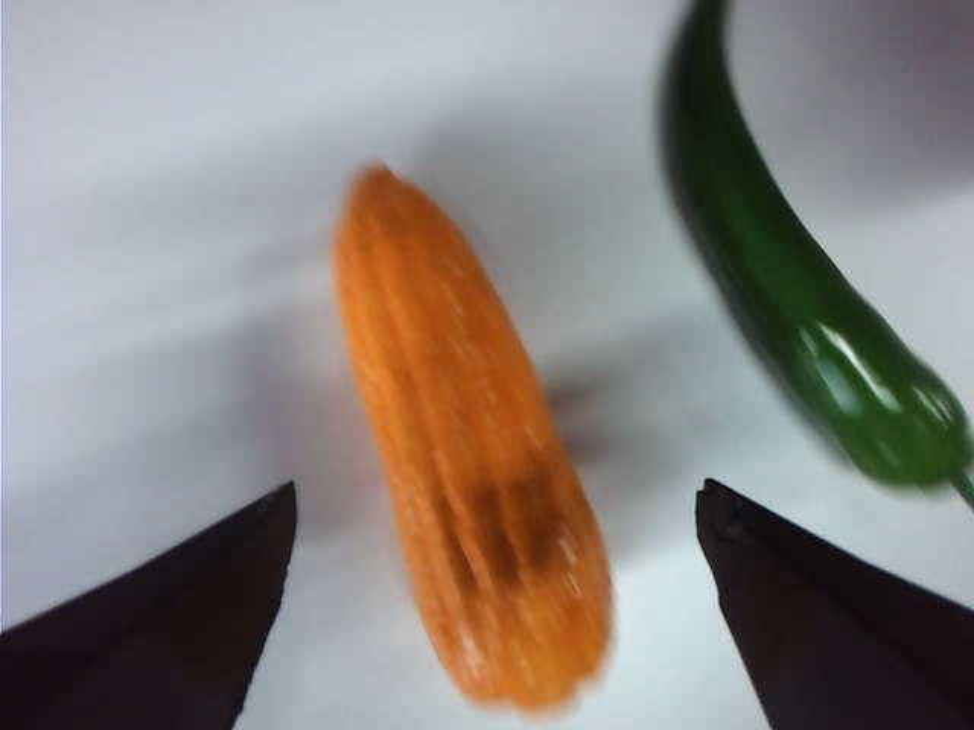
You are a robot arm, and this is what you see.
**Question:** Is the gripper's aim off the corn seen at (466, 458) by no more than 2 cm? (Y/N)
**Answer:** Y

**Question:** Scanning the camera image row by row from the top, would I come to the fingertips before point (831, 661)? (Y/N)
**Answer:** Y

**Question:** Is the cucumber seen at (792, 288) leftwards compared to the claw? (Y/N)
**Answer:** N

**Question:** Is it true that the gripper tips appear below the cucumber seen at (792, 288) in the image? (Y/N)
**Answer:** Y

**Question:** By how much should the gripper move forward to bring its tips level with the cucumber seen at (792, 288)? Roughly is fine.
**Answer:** 6 cm

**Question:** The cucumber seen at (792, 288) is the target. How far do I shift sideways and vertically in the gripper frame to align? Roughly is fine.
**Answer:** right 8 cm, then up 3 cm

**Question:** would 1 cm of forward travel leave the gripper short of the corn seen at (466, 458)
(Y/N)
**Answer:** Y

